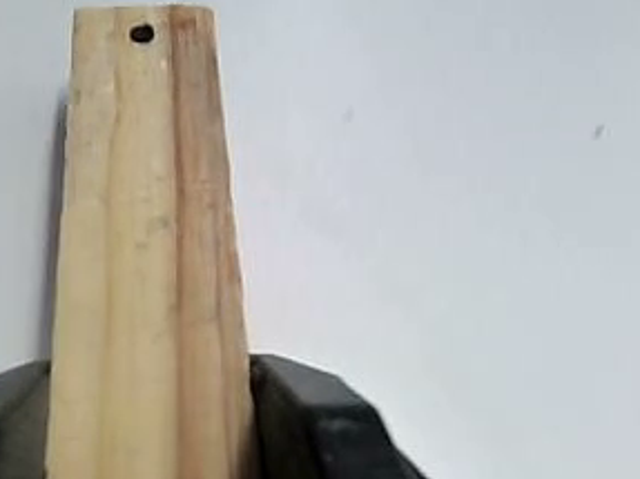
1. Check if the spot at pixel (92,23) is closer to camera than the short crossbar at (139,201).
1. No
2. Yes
1
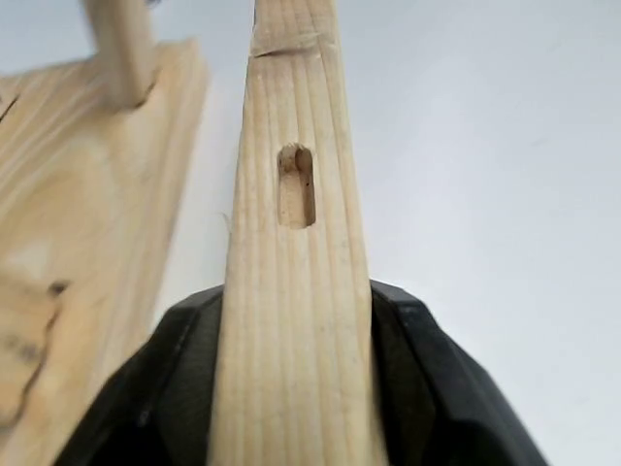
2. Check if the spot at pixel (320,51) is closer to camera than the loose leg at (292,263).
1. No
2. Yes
1
